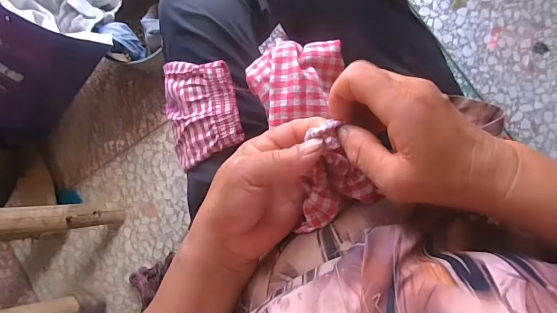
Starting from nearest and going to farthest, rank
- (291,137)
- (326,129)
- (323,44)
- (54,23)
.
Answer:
(326,129) → (291,137) → (323,44) → (54,23)

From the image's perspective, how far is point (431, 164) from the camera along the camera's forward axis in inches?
8.37

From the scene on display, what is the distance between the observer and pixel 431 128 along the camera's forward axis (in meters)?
0.213

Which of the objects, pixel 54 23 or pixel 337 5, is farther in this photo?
pixel 54 23

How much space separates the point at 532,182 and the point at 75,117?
2.996 feet

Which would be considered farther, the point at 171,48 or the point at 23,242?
the point at 23,242

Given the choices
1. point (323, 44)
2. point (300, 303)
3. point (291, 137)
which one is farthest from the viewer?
point (323, 44)

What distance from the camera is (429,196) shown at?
0.216 m

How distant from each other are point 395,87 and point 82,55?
661 mm

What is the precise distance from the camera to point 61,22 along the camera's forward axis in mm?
717

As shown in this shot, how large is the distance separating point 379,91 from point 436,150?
49 millimetres

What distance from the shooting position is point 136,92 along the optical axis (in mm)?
862

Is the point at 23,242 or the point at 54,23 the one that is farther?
the point at 23,242

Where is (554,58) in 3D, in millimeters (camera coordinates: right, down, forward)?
(561, -199, 727)

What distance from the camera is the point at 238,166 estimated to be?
25.8 centimetres

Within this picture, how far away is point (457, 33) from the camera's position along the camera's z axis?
764 millimetres

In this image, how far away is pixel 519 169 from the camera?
0.222 m

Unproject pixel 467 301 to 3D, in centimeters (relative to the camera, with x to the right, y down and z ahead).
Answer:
(9.4, 7.1, 17.8)

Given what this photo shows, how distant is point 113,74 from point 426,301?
870mm

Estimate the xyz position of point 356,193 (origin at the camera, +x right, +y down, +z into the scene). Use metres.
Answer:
(0.061, 0.029, 0.287)

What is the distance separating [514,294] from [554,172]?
0.088m

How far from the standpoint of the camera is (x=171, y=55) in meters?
0.477

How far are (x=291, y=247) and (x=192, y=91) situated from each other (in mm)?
245
